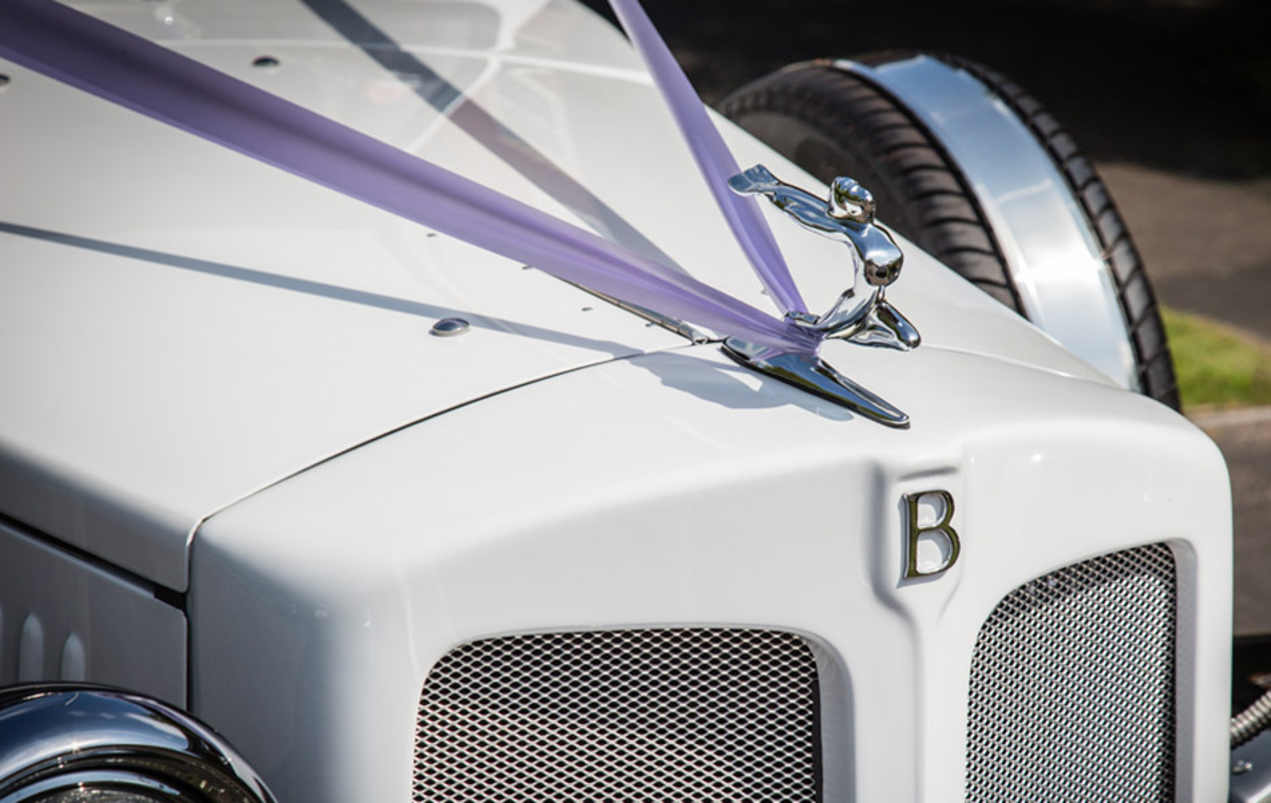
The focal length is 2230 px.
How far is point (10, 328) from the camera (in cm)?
130.1
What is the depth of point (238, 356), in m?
1.276
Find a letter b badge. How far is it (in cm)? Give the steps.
Position in the image: (930, 534)
Endpoints: (929, 576), (931, 491)
Span in the image = sqrt((931 - 929)**2 + (576 - 491)**2) = 85 px
True span ~ 4.7 cm
Depth = focal length * true span / span in the image = 2230 * 4.7 / 85 = 123.3 cm
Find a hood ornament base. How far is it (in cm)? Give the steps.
Position in the image: (816, 380)
Endpoints: (725, 340), (909, 420)
Span in the image = sqrt((909 - 725)**2 + (420 - 340)**2) = 201 px
True span ~ 11.5 cm
Depth = focal length * true span / span in the image = 2230 * 11.5 / 201 = 127.6 cm
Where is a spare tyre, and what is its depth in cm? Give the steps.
Position in the image: (977, 194)
Endpoints: (792, 66), (1178, 391)
Span in the image = sqrt((1178 - 792)**2 + (391 - 66)**2) = 505 px
True span ~ 40.8 cm
Depth = focal length * true span / span in the image = 2230 * 40.8 / 505 = 180.2 cm
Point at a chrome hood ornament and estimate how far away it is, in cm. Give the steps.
Position in the image: (850, 304)
Endpoints: (834, 181), (855, 411)
Span in the image = sqrt((855 - 834)**2 + (411 - 181)**2) = 231 px
True span ~ 13.4 cm
Depth = focal length * true span / span in the image = 2230 * 13.4 / 231 = 129.4 cm
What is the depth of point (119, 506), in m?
1.193
